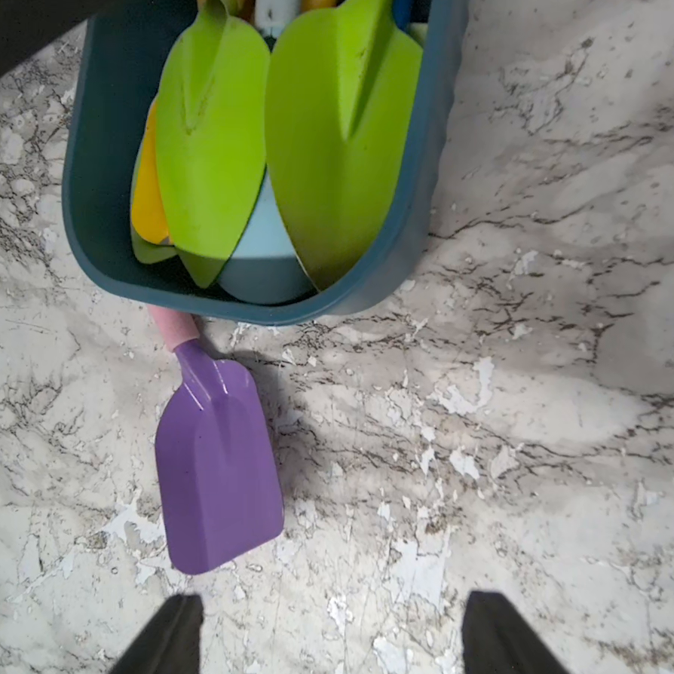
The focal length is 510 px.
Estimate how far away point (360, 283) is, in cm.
16.0
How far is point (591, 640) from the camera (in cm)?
18.2
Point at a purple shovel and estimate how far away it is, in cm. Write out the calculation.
Location: (212, 439)
Endpoints: (198, 331), (229, 559)
Size in pixels = sqrt((229 - 198)**2 + (559 - 331)**2) = 230 px
Real size ~ 10.7 cm
Distance from the camera = focal length * real size / size in pixels = 510 * 10.7 / 230 = 23.7 cm
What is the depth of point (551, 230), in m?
0.198
